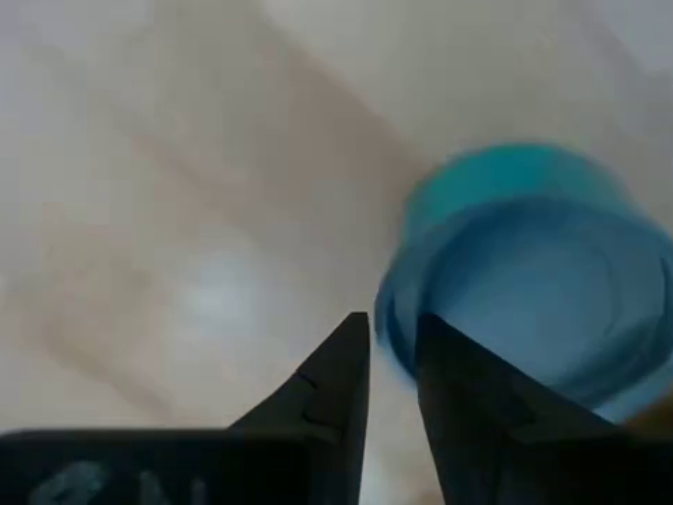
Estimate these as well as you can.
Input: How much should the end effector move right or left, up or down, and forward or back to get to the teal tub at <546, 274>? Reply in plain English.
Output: The move is 0.04m to the right, 0.01m up and 0.01m forward.
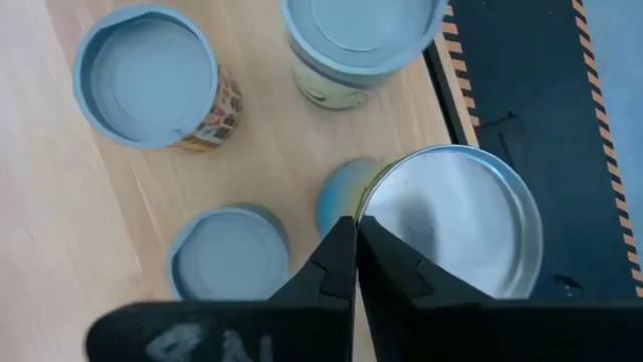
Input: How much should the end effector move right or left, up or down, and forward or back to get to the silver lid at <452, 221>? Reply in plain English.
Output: The move is 0.04m to the right, 0.00m up and 0.01m forward.
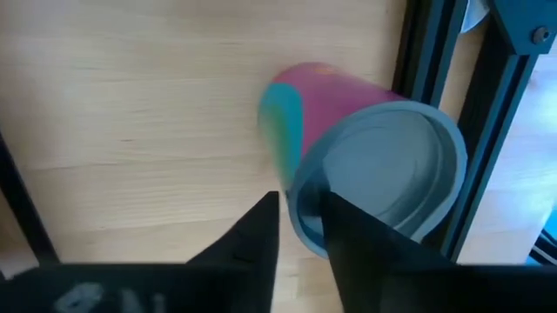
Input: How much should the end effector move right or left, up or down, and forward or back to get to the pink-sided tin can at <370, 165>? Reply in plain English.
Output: The move is 0.03m to the right, 0.01m up and 0.01m forward.
